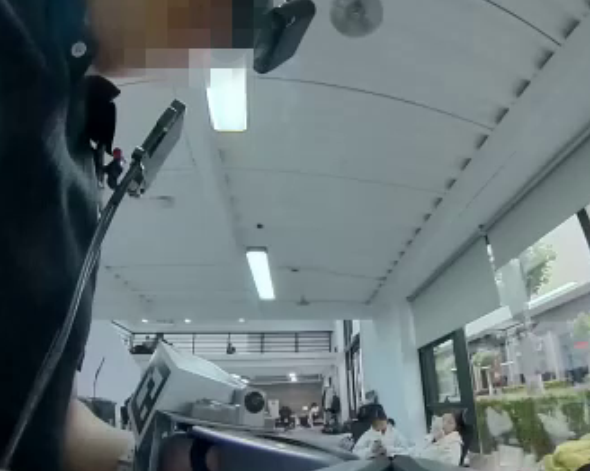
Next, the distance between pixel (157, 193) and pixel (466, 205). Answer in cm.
Around 258.0 cm

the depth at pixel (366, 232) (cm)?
Around 286.9 cm

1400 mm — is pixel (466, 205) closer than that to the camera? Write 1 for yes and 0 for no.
0

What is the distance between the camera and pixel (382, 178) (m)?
Around 2.240 m

